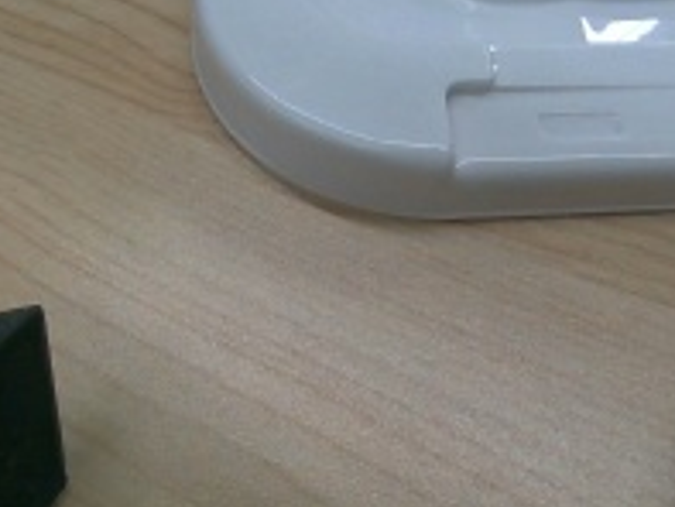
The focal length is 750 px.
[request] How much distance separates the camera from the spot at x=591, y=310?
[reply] 10.4 cm
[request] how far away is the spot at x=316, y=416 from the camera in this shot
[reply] 9.8 cm
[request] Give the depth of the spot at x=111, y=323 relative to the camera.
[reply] 10.5 cm
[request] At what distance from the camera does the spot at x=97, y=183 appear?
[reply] 11.7 cm
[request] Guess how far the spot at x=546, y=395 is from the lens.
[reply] 9.8 cm
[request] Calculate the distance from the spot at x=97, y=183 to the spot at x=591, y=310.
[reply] 7.7 cm
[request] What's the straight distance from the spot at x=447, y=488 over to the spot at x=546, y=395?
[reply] 1.9 cm
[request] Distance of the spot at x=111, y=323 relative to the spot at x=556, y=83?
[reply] 7.4 cm
